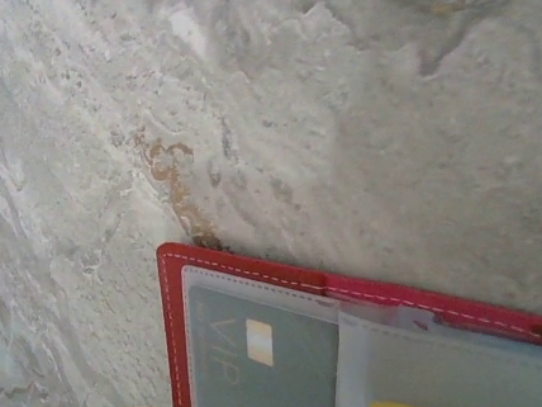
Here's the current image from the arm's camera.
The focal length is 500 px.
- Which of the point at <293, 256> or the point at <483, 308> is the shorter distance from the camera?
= point at <483, 308>
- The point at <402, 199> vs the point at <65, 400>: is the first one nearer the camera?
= yes
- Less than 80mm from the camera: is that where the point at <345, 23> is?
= no
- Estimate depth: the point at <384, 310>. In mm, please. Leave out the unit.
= 105
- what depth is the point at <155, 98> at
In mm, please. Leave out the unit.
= 148
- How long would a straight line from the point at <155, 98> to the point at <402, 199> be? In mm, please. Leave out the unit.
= 83
